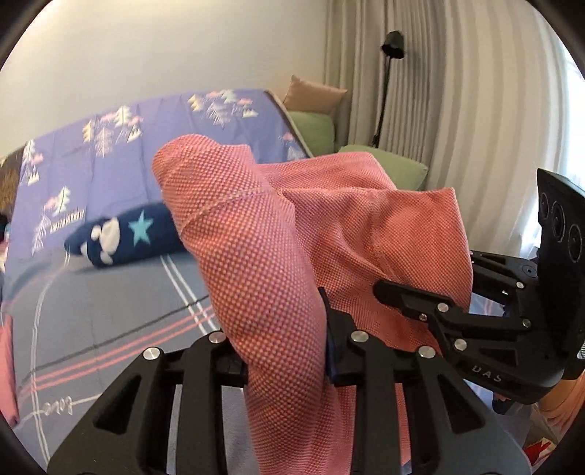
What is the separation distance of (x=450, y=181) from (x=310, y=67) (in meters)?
1.198

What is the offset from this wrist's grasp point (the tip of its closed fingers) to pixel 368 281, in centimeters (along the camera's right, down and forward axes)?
(5.4, -0.5, 1.4)

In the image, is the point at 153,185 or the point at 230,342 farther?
the point at 153,185

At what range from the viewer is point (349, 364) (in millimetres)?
72

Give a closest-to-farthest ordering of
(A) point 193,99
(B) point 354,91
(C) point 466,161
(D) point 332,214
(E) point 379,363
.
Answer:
(E) point 379,363
(D) point 332,214
(C) point 466,161
(A) point 193,99
(B) point 354,91

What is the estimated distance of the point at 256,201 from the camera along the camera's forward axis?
0.280ft

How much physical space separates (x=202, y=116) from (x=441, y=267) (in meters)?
1.138

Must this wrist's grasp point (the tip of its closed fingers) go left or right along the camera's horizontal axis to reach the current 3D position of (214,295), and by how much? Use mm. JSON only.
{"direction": "left", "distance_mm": 27}

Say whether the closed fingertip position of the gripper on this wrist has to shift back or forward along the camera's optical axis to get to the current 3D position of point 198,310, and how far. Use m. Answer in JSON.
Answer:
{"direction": "forward", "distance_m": 0.141}

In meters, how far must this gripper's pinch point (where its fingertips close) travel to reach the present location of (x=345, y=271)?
0.042

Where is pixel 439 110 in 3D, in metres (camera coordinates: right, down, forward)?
(0.782, -0.658, 0.837)

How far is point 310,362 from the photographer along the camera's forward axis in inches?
2.87

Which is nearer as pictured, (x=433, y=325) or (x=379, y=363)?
(x=379, y=363)

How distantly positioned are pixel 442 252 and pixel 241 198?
0.126 metres

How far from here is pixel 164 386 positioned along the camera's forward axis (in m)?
0.060

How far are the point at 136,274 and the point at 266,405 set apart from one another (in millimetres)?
357

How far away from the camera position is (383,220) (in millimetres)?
152

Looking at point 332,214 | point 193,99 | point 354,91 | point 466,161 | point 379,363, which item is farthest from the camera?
point 354,91

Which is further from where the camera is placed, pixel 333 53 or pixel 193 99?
pixel 333 53

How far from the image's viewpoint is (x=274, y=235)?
0.275ft

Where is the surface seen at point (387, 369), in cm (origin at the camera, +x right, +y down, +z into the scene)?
(3.4, 4.6, 6.2)

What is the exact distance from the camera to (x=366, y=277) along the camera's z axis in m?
0.145

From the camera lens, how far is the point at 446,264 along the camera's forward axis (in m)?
0.118

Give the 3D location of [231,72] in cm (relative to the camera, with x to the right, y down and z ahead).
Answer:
(-34.1, -97.1, 103.7)

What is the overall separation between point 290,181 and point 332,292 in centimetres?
8.4

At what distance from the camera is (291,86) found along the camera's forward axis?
1.114 meters

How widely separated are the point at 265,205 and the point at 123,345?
0.266 metres
